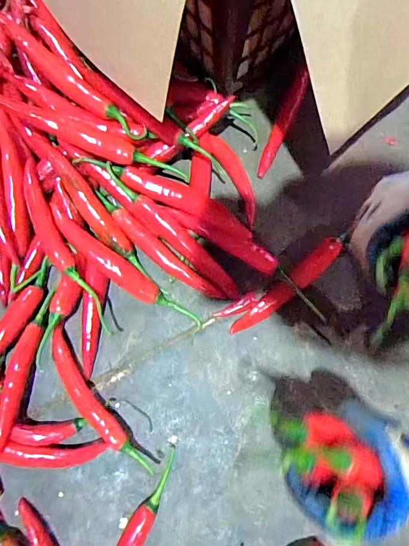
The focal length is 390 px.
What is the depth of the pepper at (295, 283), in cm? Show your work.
Opposite edges: (235, 334), (339, 239)
Real span ≈ 13.9 cm
Span in the image = √((339 - 235)² + (334 - 239)²) = 141 px
Depth = focal length × real span / span in the image = 390 × 13.9 / 141 = 38.4 cm
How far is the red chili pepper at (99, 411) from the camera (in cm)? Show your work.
Opposite edges: (55, 327), (152, 474)
Real span ≈ 16.0 cm
Span in the image = √((152 - 55)² + (474 - 327)²) = 176 px
Depth = focal length × real span / span in the image = 390 × 16.0 / 176 = 35.5 cm
